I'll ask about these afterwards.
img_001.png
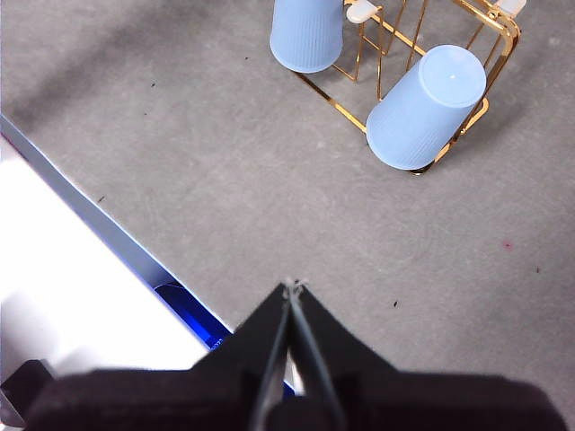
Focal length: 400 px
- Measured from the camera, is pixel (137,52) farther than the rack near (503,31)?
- yes
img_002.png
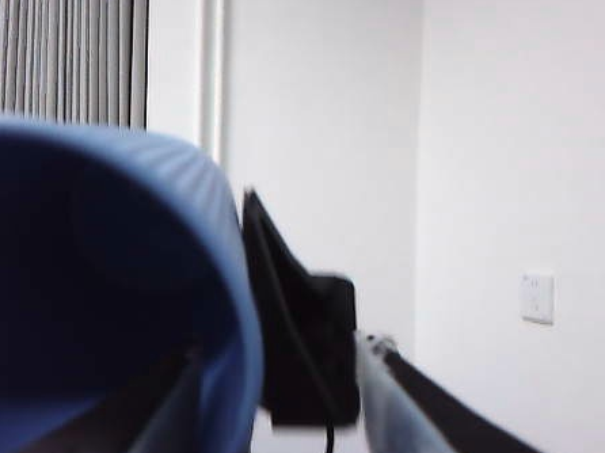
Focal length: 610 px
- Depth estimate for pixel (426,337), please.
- approx. 1418 millimeters
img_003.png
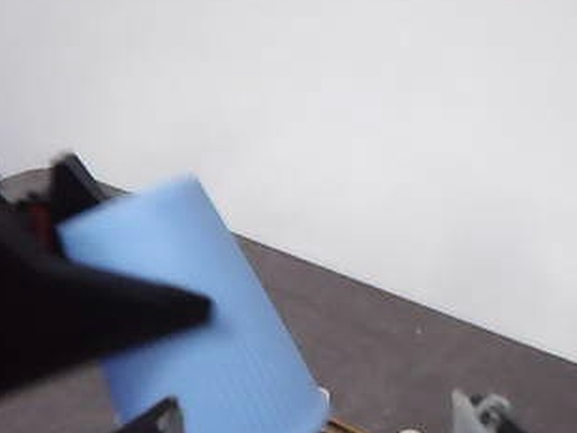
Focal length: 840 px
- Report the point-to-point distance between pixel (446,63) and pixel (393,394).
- approx. 341 millimeters
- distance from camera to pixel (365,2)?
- approx. 888 millimeters
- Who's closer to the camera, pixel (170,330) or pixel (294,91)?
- pixel (170,330)
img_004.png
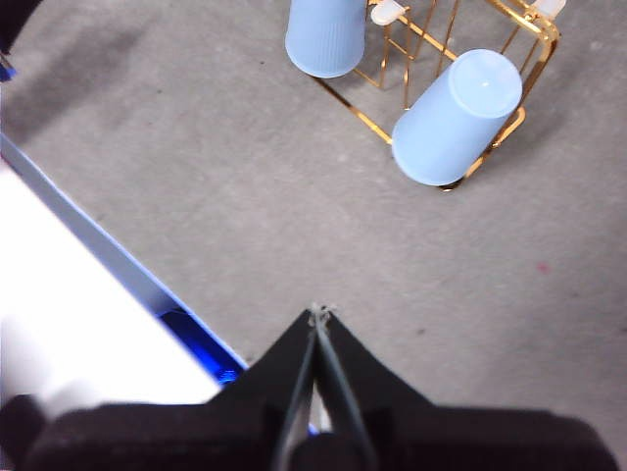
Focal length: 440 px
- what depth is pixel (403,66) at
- approx. 501 millimeters
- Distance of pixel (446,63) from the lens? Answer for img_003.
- approx. 864 millimeters
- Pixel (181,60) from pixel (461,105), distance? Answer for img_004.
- approx. 349 millimeters
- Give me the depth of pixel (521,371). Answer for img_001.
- approx. 391 millimeters
